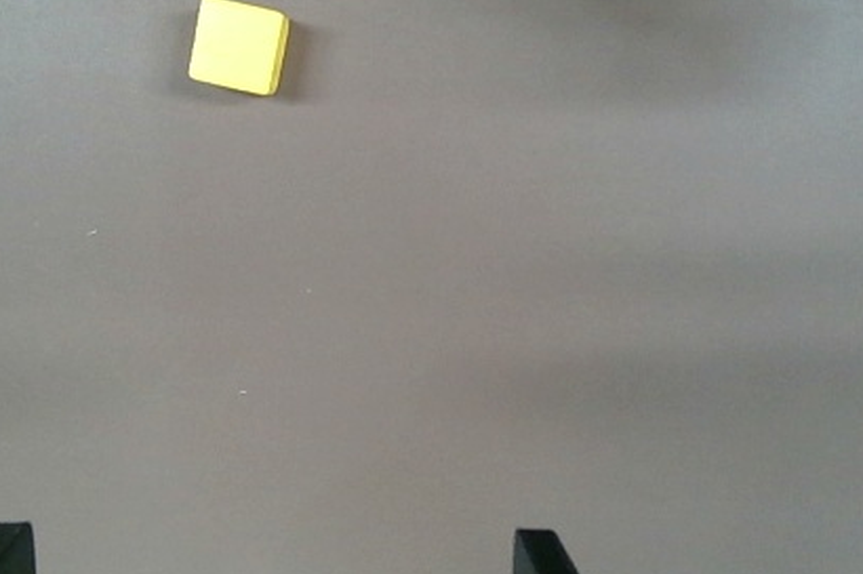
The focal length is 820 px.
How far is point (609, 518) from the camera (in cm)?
59.7
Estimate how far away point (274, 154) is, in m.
0.547
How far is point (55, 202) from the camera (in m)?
0.558
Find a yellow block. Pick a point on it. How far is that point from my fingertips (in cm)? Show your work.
Where the fingertips would meet: at (282, 549), depth ≈ 16.4 cm
Yellow block: at (238, 38), depth ≈ 48.6 cm
Forward = object depth - fingertip depth = 48.6 - 16.4 = 32.2 cm
Right of the fingertips ≈ -4.7 cm
Down from the fingertips ≈ -18.8 cm
Straight-line distance = √(forward² + right² + down²) = √(32.2² + (-4.7)² + (-18.8)²) = 37.6 cm
